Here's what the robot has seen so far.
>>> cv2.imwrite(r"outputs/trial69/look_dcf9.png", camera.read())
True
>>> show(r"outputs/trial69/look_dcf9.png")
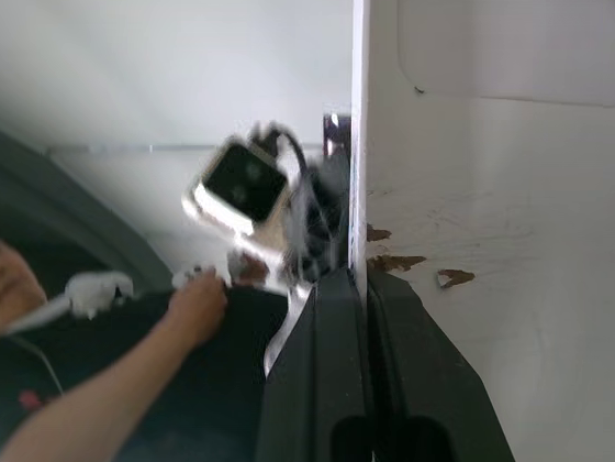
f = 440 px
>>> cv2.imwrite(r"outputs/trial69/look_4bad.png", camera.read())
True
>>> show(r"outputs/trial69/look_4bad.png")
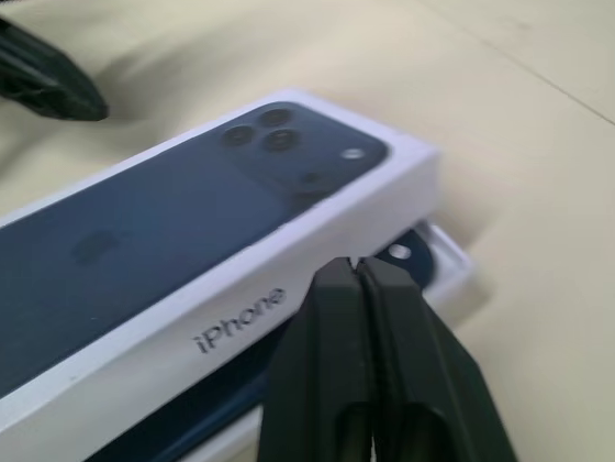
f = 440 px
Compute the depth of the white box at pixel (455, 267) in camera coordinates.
The distance from the camera to the white box at pixel (455, 267) comes out to 149 millimetres.
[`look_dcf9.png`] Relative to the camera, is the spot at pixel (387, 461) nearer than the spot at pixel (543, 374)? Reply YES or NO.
YES.
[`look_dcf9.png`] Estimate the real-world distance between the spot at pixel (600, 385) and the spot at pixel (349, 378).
Between the spot at pixel (600, 385) and the spot at pixel (349, 378), the distance is 84 millimetres.
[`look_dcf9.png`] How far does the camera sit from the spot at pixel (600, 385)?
The spot at pixel (600, 385) is at a depth of 109 millimetres.
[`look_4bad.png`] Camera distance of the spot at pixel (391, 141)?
The depth of the spot at pixel (391, 141) is 148 millimetres.
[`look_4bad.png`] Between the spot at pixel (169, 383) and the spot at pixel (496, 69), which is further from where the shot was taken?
Of the spot at pixel (496, 69) and the spot at pixel (169, 383), the one with the larger depth is the spot at pixel (496, 69).
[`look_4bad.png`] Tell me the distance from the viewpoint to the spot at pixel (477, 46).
The distance from the camera to the spot at pixel (477, 46) is 252 millimetres.
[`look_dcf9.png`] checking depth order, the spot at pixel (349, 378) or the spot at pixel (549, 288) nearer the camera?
Looking at the spot at pixel (349, 378) and the spot at pixel (549, 288), what sits nearer the lens is the spot at pixel (349, 378).
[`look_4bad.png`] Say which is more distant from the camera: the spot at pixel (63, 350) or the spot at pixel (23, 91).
Looking at the spot at pixel (63, 350) and the spot at pixel (23, 91), the one further back is the spot at pixel (23, 91).
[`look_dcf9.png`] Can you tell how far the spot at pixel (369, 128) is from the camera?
The image puts the spot at pixel (369, 128) at a depth of 113 millimetres.
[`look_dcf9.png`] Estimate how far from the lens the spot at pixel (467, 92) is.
The image puts the spot at pixel (467, 92) at a depth of 125 millimetres.
